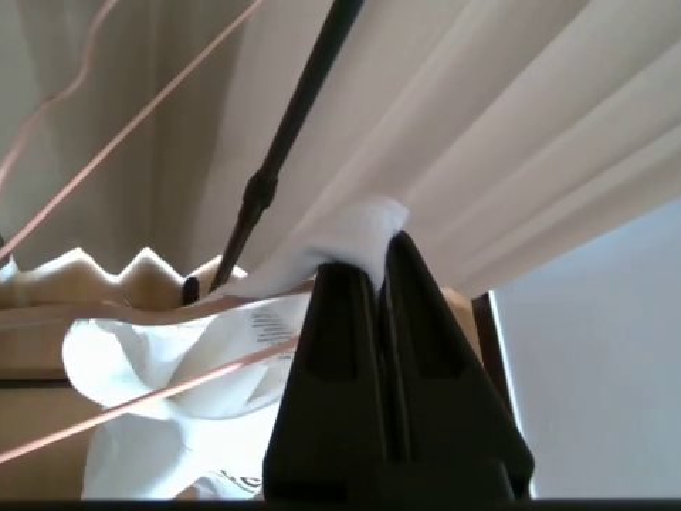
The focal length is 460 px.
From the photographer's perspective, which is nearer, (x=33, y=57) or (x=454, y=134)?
(x=33, y=57)

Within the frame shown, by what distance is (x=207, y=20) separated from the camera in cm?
55.0

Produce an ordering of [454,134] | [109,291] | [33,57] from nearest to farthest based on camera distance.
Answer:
[33,57] → [454,134] → [109,291]

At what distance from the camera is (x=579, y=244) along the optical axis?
1116mm

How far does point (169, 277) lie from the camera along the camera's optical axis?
119.1 centimetres

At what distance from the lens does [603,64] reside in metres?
0.626

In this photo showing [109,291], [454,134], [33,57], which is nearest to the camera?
[33,57]

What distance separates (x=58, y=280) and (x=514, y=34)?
3.546 feet

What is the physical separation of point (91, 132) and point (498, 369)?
3.960 feet

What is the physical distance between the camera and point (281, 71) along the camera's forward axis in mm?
639

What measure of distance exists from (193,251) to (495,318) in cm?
88.9

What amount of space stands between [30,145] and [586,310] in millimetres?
1226

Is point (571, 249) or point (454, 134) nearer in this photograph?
point (454, 134)

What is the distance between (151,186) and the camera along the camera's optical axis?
0.868 m

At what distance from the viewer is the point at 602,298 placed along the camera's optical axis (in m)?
1.094

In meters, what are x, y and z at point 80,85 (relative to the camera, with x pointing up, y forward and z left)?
(0.240, 0.627, 0.369)

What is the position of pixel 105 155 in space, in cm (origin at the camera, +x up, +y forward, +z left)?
(17.3, 77.0, 40.8)

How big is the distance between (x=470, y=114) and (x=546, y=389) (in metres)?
0.822

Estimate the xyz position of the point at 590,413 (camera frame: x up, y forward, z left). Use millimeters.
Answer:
(-382, 1098, -602)

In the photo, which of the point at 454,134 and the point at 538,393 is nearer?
the point at 454,134

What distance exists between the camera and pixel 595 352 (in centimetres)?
109.9

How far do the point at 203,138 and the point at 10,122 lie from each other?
0.916 ft

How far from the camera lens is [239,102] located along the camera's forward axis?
689 millimetres
